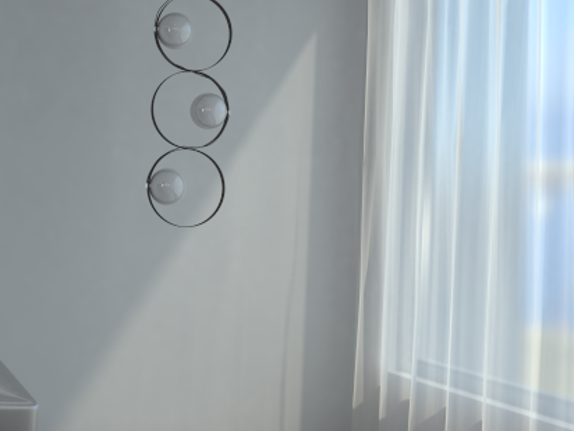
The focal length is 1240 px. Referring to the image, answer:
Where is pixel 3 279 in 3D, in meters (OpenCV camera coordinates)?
(-1.33, 0.30, 5.73)

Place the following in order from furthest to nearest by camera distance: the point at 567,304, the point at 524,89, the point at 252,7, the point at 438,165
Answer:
the point at 252,7
the point at 438,165
the point at 524,89
the point at 567,304

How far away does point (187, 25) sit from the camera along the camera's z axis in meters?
5.27

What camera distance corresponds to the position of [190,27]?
5.28 m

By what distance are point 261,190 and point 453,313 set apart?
4.68ft

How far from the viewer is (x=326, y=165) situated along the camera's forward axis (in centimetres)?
626

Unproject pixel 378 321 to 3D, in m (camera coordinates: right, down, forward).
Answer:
(0.42, 0.49, 5.93)

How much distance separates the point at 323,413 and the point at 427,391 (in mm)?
1025

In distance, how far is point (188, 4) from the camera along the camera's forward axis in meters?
6.02

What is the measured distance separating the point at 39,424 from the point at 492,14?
9.13ft

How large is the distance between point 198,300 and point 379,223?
951 millimetres

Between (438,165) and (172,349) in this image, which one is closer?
(438,165)

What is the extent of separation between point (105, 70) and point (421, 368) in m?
2.03

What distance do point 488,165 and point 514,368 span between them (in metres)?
0.81

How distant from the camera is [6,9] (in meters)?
5.72

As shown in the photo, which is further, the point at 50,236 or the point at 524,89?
the point at 50,236

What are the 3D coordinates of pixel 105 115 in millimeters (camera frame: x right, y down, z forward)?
(-875, -482, 5889)

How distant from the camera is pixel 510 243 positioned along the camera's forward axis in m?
4.74

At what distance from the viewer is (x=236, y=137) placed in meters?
6.10

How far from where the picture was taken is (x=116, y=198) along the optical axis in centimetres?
591

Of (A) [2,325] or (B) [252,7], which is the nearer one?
(A) [2,325]

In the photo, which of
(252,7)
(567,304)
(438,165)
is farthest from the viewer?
(252,7)

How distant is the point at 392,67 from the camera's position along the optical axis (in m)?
5.89
